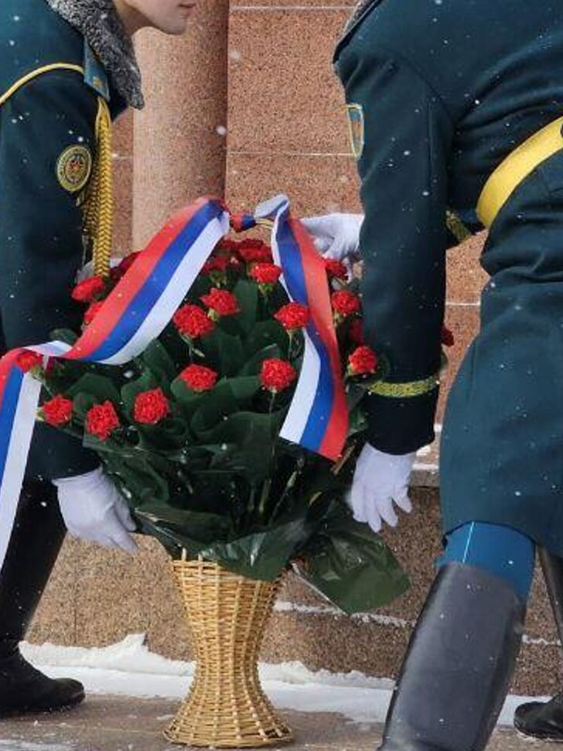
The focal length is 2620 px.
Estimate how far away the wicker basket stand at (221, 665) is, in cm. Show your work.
Endpoints: (217, 564), (217, 749)
Actual size ≈ 33.2 cm
Size in pixels = 749 − 564 = 185 px
Distance = focal length × actual size ÷ size in pixels = 2620 × 33.2 ÷ 185 = 470.2 cm
